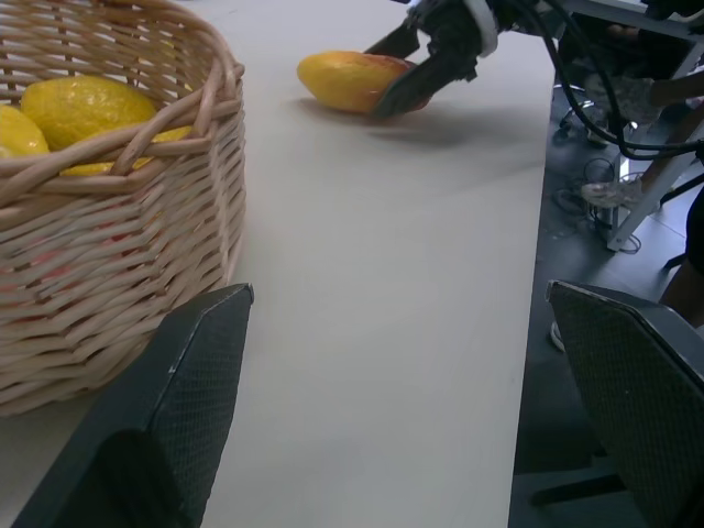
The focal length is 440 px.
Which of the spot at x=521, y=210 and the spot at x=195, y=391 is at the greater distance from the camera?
spot at x=521, y=210
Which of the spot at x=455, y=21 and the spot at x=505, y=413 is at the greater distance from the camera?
spot at x=455, y=21
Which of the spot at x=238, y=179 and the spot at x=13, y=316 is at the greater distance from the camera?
spot at x=238, y=179
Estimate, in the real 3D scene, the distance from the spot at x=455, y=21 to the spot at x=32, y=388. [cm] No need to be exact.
33
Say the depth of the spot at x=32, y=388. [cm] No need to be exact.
15
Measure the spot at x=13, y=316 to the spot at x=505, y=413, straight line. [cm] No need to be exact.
19
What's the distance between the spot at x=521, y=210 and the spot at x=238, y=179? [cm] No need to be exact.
21
